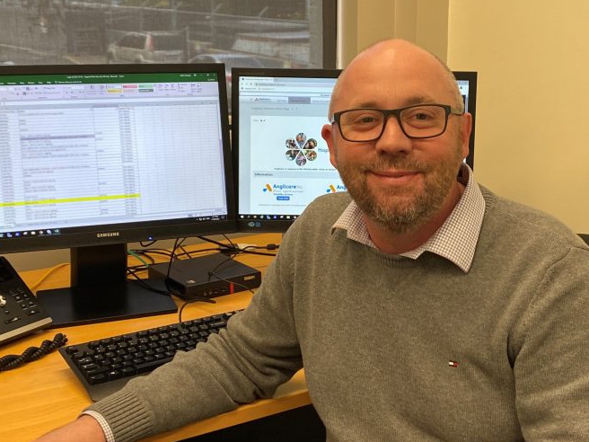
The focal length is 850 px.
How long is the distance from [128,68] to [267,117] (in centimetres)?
34

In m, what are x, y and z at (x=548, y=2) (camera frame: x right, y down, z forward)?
(0.62, -0.54, 2.06)

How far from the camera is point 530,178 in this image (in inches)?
86.3

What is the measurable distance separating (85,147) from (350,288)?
743 mm

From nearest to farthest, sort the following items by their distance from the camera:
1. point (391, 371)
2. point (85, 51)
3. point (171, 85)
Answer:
point (391, 371), point (171, 85), point (85, 51)

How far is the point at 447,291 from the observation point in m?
1.27

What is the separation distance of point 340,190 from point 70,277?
67cm

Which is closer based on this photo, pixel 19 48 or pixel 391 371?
pixel 391 371

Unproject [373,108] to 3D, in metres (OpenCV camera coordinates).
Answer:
(0.12, -0.18, 1.33)

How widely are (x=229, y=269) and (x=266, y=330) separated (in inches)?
20.5

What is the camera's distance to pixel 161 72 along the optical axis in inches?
73.3

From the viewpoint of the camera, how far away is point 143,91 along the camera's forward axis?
1.85 metres

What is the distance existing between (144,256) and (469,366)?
1.16 metres

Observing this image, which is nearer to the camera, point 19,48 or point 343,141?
point 343,141

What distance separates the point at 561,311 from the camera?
3.80 ft

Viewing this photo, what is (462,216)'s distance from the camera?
4.23 feet

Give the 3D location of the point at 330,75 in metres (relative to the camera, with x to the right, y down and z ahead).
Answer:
(0.08, -0.34, 1.98)

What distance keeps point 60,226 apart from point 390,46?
862mm

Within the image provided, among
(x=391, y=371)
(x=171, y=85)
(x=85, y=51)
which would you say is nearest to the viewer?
(x=391, y=371)

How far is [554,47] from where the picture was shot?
2.06m

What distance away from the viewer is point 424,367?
4.20ft

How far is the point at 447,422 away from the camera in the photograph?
1.26m

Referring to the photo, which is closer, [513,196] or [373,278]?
[373,278]
